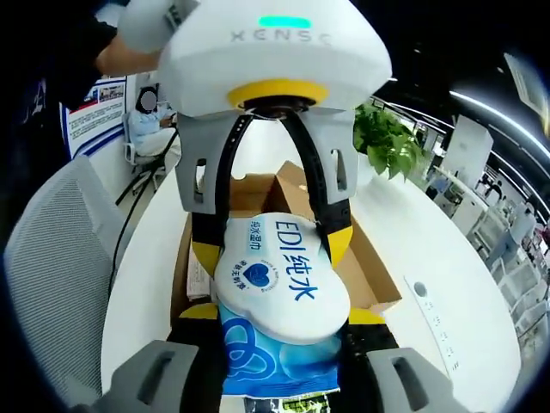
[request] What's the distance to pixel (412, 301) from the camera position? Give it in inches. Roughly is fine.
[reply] Pixel (412, 301) sits about 11 in away.
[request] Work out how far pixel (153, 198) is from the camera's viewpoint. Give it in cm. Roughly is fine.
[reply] The depth is 39 cm.
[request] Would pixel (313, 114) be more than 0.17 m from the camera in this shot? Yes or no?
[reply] no
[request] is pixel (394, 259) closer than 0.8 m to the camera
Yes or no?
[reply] yes
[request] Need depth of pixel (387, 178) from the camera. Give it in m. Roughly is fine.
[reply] That's 0.78 m.
